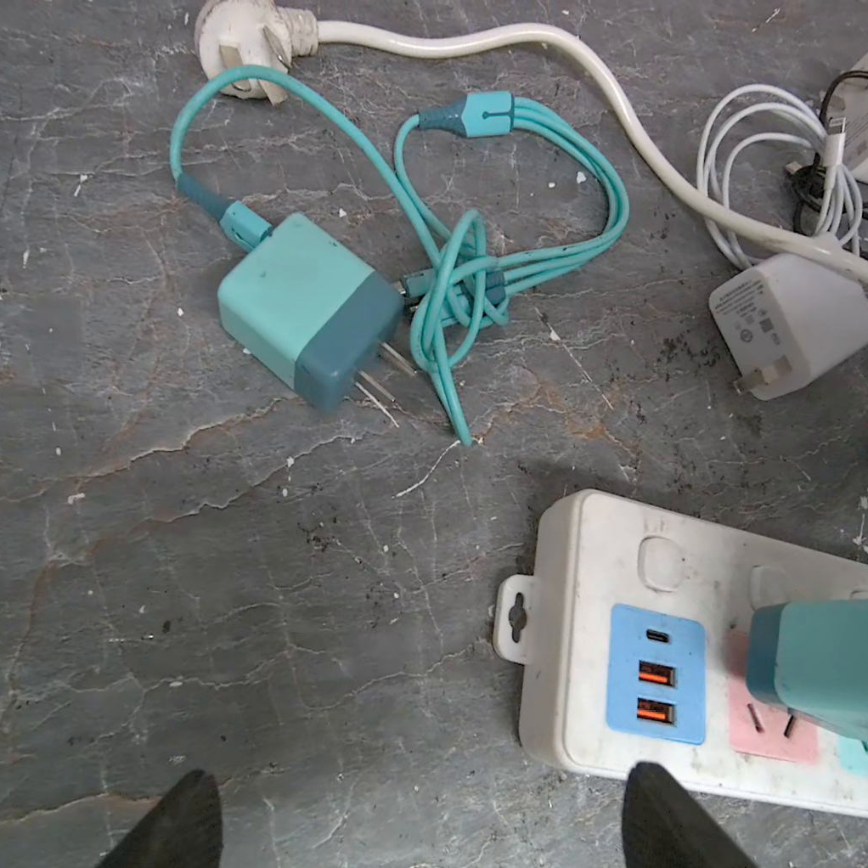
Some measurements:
Question: Suppose the teal charger at (309, 309) got nudged directly away from the white power strip at (649, 585). Would it move to the left or right in the image?
Answer: left

Question: Seen from the camera, in which direction would pushing the white power strip at (649, 585) sideways never bring it nearer to the teal charger at (309, 309): left or right?
Answer: right

